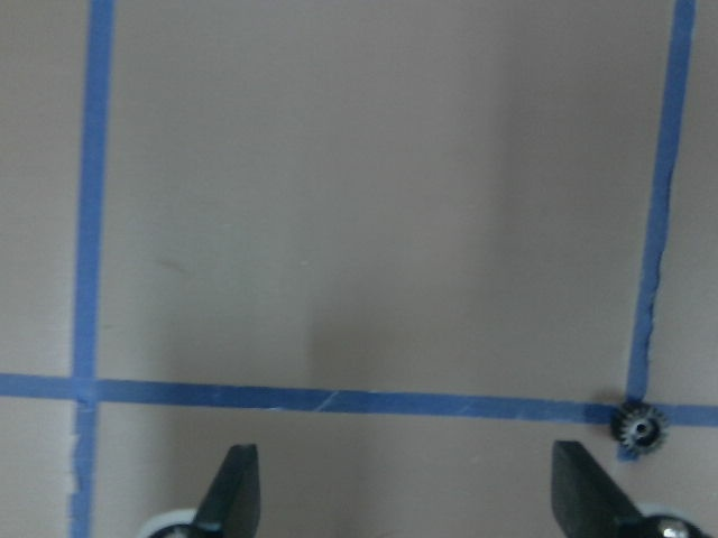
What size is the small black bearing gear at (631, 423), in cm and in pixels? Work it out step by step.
True size: about 2.6 cm
Endpoints: (614, 415), (663, 440)
Apparent size = sqrt((663 - 614)^2 + (440 - 415)^2) = 55 px
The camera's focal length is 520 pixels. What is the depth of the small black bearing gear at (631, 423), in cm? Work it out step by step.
Depth = focal length * true size / apparent size = 520 * 2.6 / 55 = 24.6 cm
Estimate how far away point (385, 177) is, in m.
0.222
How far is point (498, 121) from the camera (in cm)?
22.3
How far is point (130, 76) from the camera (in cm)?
21.3
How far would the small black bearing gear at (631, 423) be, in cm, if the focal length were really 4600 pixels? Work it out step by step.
Depth = focal length * true size / apparent size = 4600 * 2.6 / 55 = 217.5 cm
